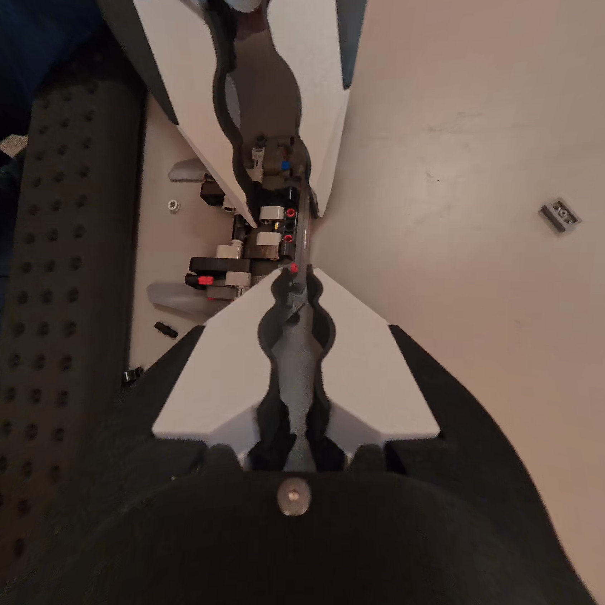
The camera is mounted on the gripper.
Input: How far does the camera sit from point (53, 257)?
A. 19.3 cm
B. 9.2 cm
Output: A. 19.3 cm
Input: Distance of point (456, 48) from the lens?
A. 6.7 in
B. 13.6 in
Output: A. 6.7 in
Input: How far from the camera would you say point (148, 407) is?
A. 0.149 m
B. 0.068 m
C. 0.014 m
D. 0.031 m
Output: B. 0.068 m
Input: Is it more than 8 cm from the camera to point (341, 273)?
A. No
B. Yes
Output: B. Yes
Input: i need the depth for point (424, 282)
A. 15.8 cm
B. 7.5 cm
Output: A. 15.8 cm
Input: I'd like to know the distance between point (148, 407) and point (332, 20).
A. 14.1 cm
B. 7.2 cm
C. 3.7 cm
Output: A. 14.1 cm
